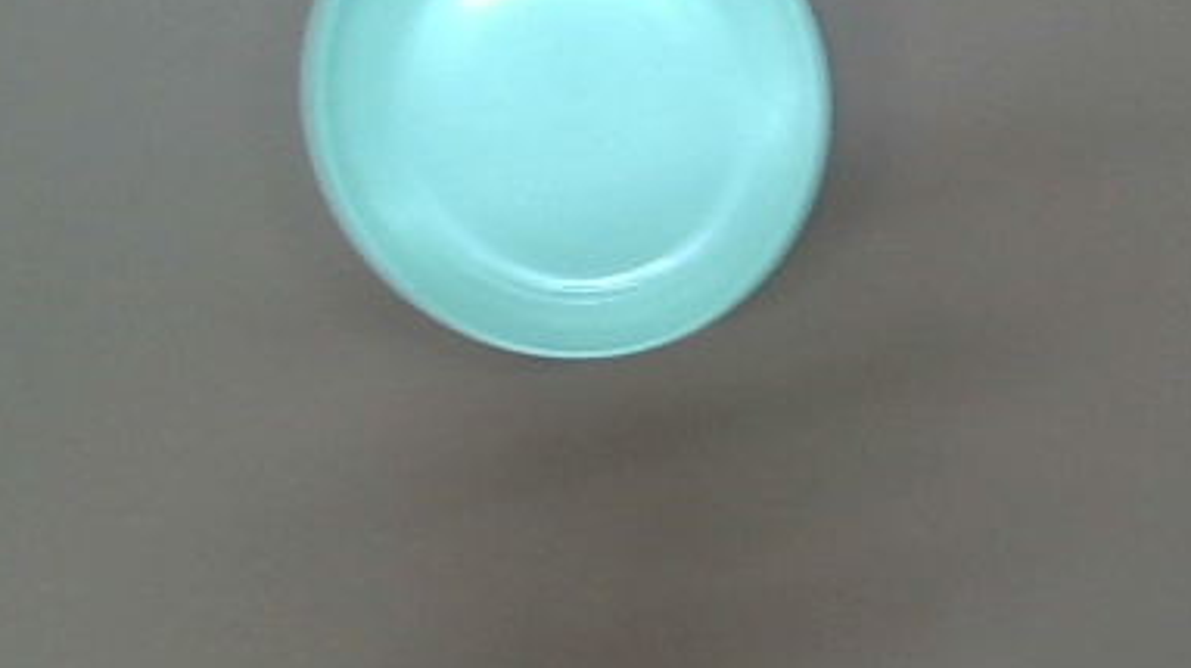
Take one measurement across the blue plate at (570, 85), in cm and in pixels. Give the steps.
True size ~ 19.9 cm
Edge pixels: (306, 97), (828, 97)
Size in pixels = 828 - 306 = 522 px
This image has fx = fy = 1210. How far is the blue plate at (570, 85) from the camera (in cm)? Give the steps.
Depth = focal length * true size / size in pixels = 1210 * 19.9 / 522 = 46.1 cm
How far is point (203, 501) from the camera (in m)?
0.529
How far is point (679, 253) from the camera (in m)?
0.504
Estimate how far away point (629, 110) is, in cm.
48.7
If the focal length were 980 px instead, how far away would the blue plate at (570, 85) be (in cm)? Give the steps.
Depth = focal length * true size / size in pixels = 980 * 19.9 / 522 = 37.4 cm
